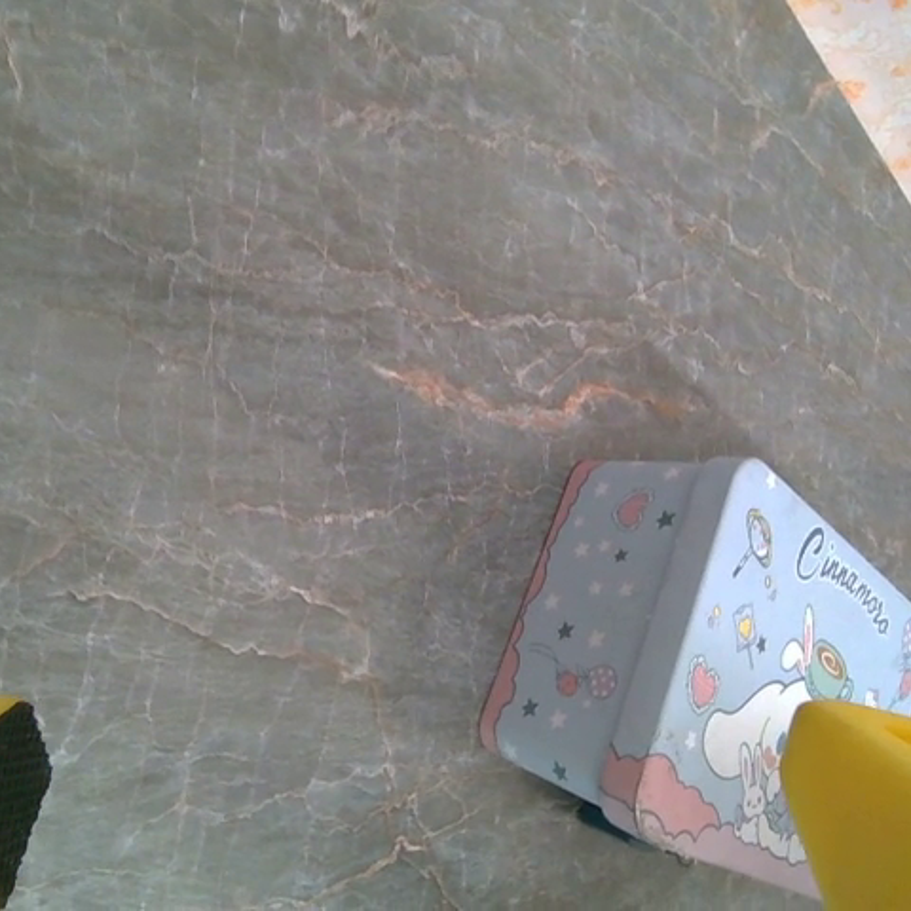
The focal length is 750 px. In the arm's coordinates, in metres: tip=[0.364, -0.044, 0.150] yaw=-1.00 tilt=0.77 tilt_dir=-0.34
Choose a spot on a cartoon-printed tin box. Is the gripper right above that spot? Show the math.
Cartoon-printed tin box: pixel (695, 606)
Where the gripper would land: (107, 585)
Offset right in the image ≈ 0.157 m
Offset up in the image ≈ -0.014 m
Image right, in the arm's axes = (cos(yaw), sin(yaw)) = (cos(-1.00), sin(-1.00)) = (0.540, -0.841)
Image up, in the arm's axes = (-sin(yaw), cos(yaw)) = (0.841, 0.540)
Move = offset right * image right + offset up * image up = 0.157 * (0.540, -0.841) + (-0.014) * (0.841, 0.540) = (0.073, -0.140) m
Target = tip + move = (0.364, -0.044) + (0.073, -0.140) = (0.437, -0.184) m
Length of the move = sqrt(0.073^2 + (-0.140)^2) = 0.158 m
Lined up (within 0.02 m)? 0.158 >= 0.02, so no
